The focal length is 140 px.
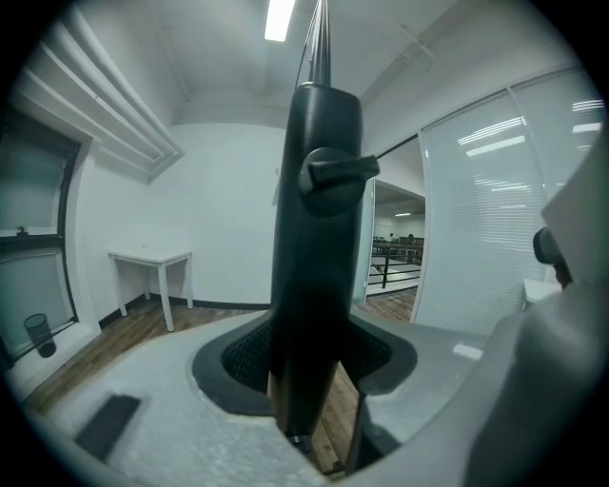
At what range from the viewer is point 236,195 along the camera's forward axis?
1.655 m

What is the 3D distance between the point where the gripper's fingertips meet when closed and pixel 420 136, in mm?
2142

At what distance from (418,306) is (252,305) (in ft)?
6.636

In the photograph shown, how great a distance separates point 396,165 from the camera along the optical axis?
243.9cm

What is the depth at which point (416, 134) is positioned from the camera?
1230 mm

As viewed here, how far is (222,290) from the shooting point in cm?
168.6

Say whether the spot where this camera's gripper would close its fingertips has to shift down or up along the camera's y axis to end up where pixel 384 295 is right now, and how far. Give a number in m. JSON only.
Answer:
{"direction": "down", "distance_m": 1.009}

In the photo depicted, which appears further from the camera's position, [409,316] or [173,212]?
[409,316]

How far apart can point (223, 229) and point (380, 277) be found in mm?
3071

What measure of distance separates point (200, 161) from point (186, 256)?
48.75 inches

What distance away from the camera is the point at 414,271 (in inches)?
123.45

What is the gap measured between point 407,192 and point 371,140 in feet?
4.642

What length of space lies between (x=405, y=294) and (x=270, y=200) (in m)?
3.074

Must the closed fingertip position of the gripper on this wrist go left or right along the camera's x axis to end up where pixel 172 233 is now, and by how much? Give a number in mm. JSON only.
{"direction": "left", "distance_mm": 1712}

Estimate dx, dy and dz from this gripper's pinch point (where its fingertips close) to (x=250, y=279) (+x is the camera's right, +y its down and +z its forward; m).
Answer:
(-0.712, 0.441, 1.658)

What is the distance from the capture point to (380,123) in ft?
5.820

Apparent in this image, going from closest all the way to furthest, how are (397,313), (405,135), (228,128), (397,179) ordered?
(405,135)
(228,128)
(397,313)
(397,179)

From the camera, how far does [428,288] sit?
1.163 meters

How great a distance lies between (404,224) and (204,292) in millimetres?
4754

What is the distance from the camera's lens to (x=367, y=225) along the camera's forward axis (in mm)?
2093

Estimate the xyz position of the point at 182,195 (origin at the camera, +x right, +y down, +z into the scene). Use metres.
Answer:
(-1.575, -0.589, 1.468)

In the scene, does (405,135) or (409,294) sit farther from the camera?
(409,294)

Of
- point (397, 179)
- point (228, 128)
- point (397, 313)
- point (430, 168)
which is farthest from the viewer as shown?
point (397, 179)

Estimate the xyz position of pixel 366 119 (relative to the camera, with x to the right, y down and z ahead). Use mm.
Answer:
(1133, -2239, 2040)

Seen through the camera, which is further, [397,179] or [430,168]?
[397,179]

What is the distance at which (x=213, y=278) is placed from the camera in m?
1.648

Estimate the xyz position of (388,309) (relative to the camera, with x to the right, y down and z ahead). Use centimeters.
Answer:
(131.8, 108.0, 195.0)
